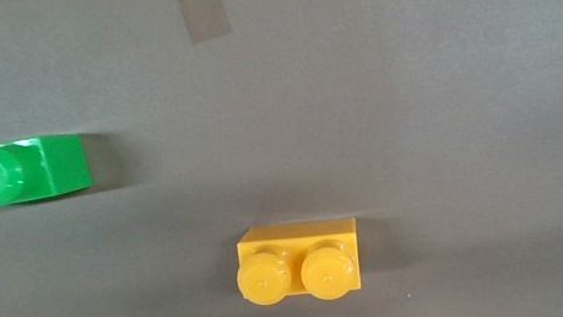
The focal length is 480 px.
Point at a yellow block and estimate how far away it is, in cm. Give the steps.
Pixel: (287, 258)
Edges: (240, 267), (357, 257)
Size in the image = sqrt((357 - 240)^2 + (267 - 257)^2) = 117 px
Actual size: about 5.9 cm
Distance = focal length * actual size / size in the image = 480 * 5.9 / 117 = 24.2 cm
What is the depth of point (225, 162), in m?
0.275
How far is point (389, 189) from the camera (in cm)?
27.9
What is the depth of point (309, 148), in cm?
27.4
